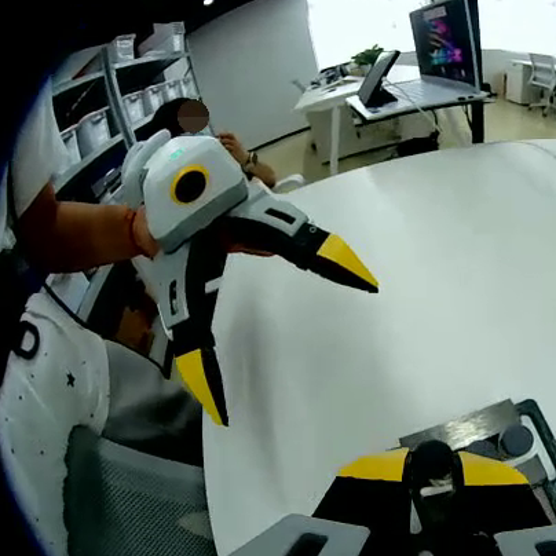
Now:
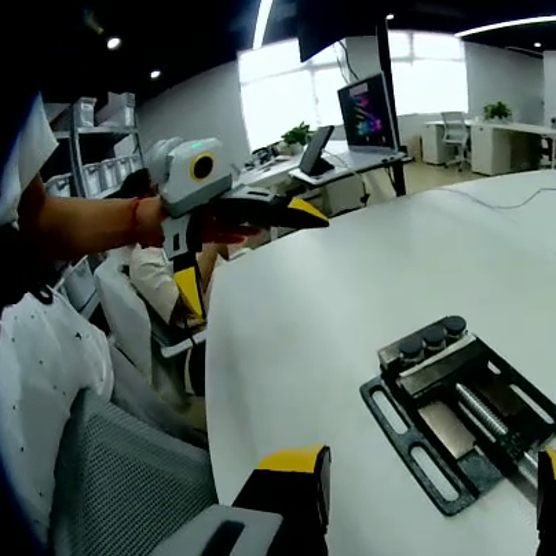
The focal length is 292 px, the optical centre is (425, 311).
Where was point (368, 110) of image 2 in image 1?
[445, 38]
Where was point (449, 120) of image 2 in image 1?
[537, 62]
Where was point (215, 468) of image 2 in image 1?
[208, 498]
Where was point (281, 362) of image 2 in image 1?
[286, 384]
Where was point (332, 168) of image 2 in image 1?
[394, 101]
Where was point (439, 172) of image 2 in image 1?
[522, 113]
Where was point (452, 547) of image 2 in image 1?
out of view
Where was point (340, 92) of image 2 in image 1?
[412, 15]
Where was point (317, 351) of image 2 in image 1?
[330, 380]
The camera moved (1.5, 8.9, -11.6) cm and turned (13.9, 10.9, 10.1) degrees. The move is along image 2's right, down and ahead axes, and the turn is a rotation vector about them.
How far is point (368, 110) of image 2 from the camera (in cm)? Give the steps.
In image 1: (445, 38)
Lens distortion: too large to triangulate
Depth by eye ≈ 68.6 cm
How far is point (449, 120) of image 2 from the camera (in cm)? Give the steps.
In image 1: (537, 62)
Lens distortion: too large to triangulate
Depth by eye ≈ 343.1 cm
